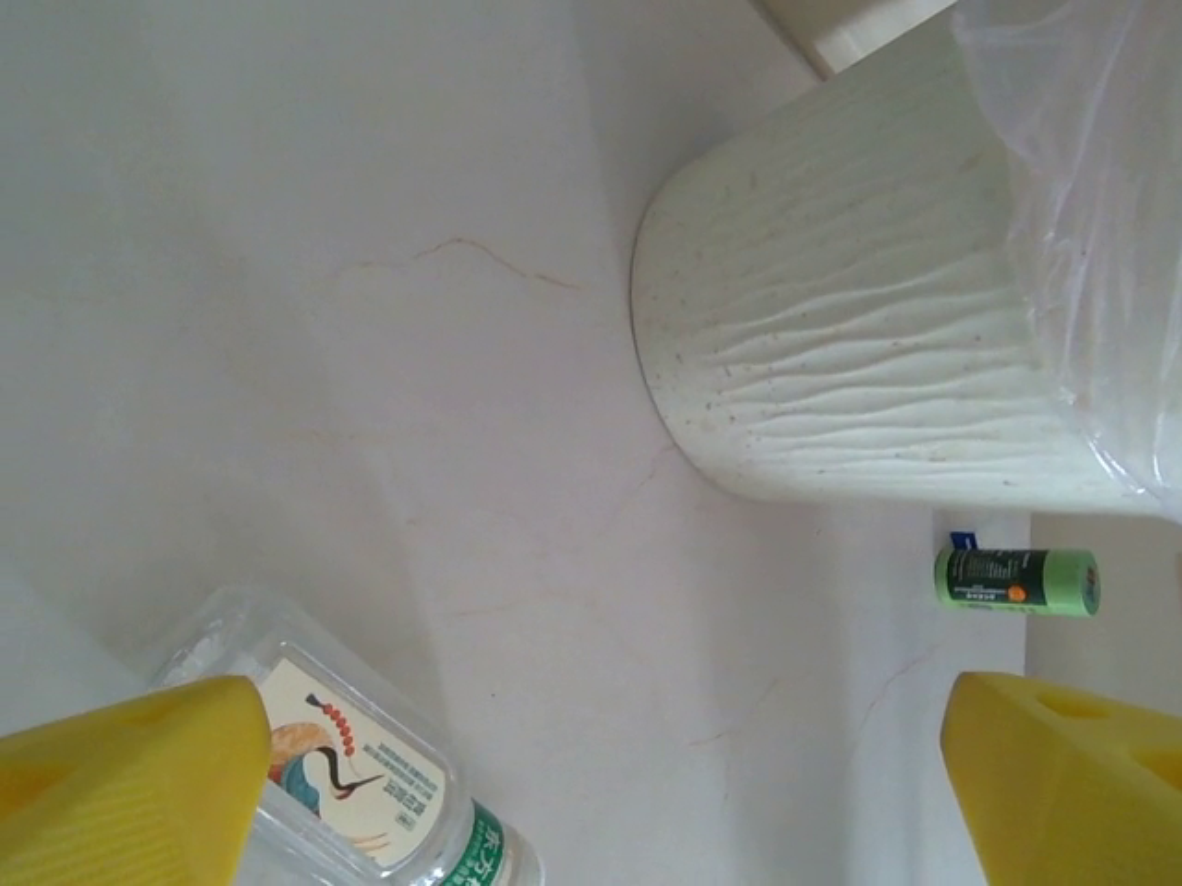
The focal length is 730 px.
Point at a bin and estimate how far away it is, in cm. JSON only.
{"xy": [868, 333], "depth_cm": 28.8}
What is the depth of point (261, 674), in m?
0.200
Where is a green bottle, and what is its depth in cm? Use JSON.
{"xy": [1016, 578], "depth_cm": 55.8}
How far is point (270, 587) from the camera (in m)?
0.257
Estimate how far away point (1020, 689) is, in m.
0.082
